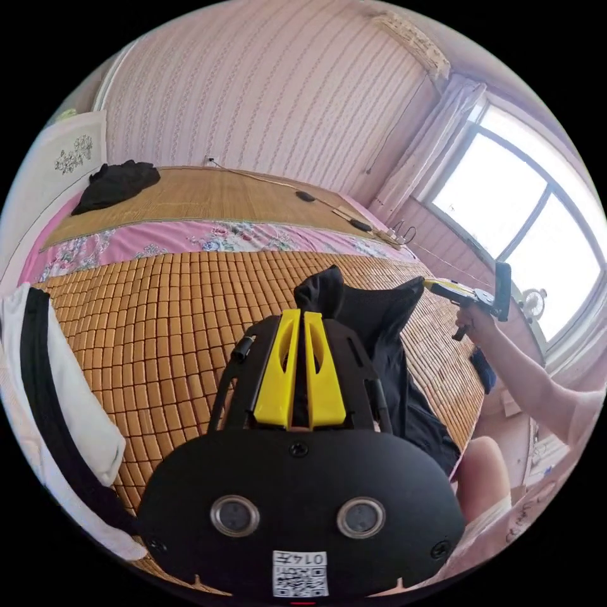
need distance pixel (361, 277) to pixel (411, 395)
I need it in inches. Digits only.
20.5

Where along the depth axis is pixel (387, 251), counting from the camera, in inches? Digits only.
45.1

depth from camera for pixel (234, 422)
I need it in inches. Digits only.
2.2

